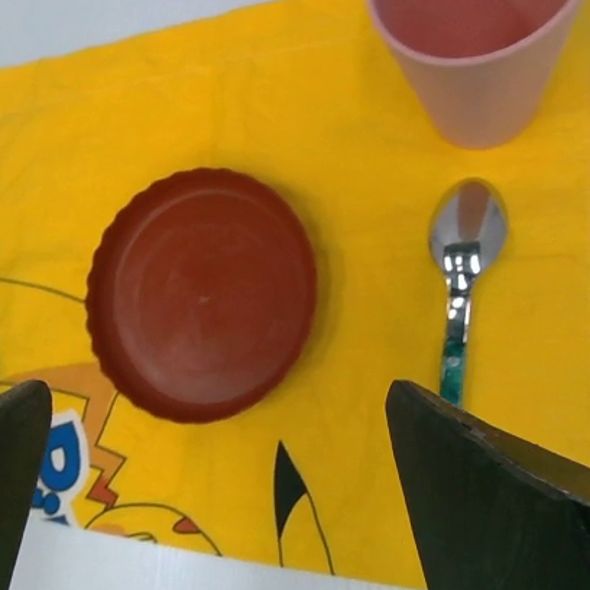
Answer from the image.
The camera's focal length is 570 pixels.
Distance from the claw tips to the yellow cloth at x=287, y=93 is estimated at 30.0 cm.
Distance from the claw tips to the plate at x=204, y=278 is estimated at 25.4 cm.
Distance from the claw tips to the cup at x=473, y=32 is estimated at 28.5 cm.
